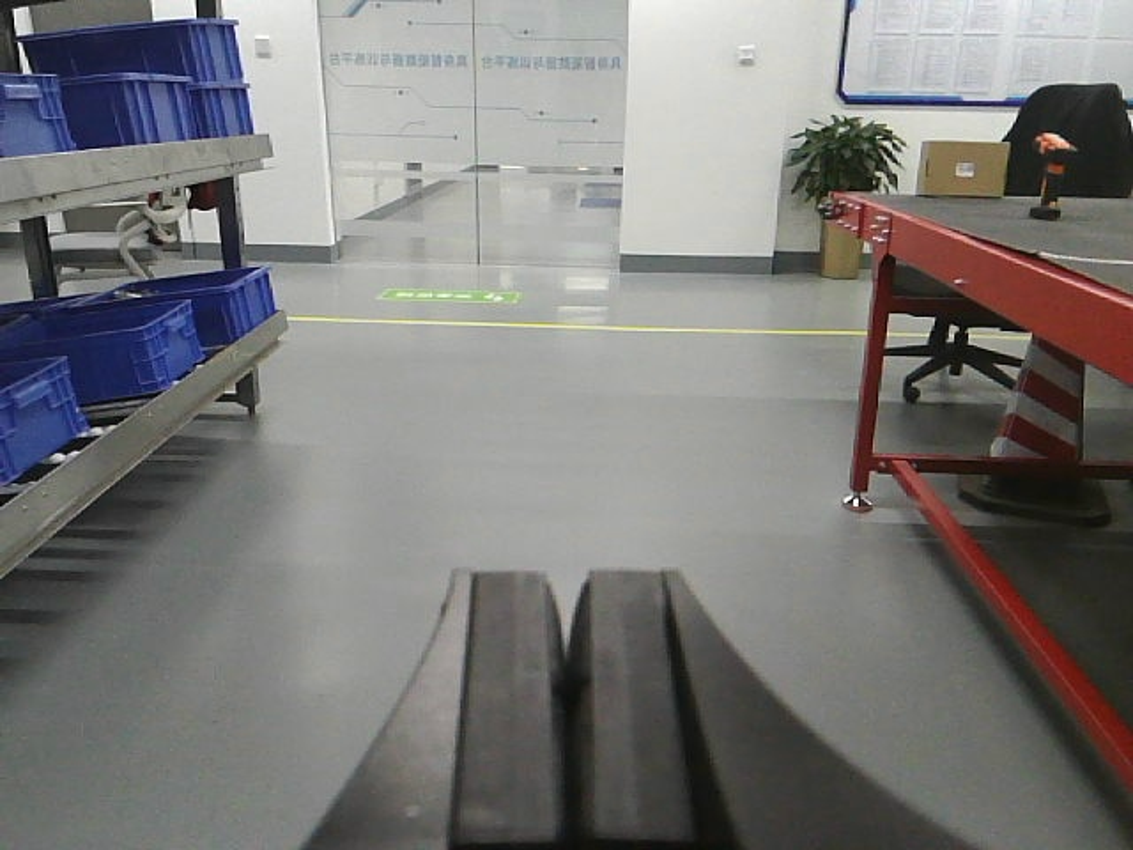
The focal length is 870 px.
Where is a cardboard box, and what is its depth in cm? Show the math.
Position in the image: (969, 169)
Endpoints: (920, 167), (1005, 170)
Size in pixels = sqrt((1005 - 920)^2 + (170 - 167)^2) = 85 px
True size ≈ 23.9 cm
Depth = focal length * true size / size in pixels = 870 * 23.9 / 85 = 244.6 cm
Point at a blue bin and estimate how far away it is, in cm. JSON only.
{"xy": [41, 417], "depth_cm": 169.5}
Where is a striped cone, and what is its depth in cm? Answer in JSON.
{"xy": [1040, 425], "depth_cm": 226.8}
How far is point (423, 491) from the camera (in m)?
2.403
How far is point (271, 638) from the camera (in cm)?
175.1
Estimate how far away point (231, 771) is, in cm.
141.0
